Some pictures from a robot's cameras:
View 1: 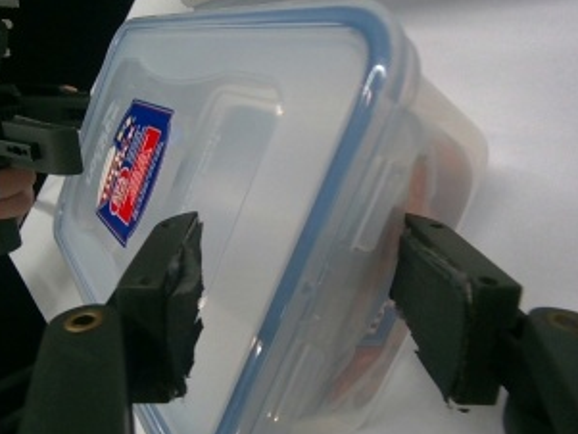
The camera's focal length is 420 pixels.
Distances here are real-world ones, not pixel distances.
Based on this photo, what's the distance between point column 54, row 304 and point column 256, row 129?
approx 12 inches
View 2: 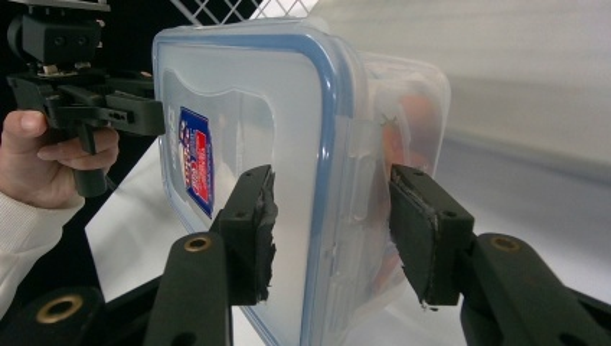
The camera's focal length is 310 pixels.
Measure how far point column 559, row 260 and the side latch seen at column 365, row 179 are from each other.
My estimate is 5 inches.
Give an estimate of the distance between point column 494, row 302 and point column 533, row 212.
Somewhere around 5 inches.
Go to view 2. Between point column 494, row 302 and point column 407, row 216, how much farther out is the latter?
1 inch behind.
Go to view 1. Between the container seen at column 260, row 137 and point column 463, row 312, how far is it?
About 3 inches apart.
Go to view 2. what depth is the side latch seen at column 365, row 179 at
Estimated at 3 inches.
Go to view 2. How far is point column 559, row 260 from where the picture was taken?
It's about 6 inches away.
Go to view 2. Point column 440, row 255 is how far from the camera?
Roughly 3 inches.
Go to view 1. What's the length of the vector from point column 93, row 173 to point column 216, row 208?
approx 4 inches
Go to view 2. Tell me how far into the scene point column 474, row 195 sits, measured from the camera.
Somewhere near 7 inches.
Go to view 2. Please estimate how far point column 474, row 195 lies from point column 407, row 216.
It's about 5 inches.
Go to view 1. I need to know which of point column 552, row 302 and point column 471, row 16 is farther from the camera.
I think point column 471, row 16.
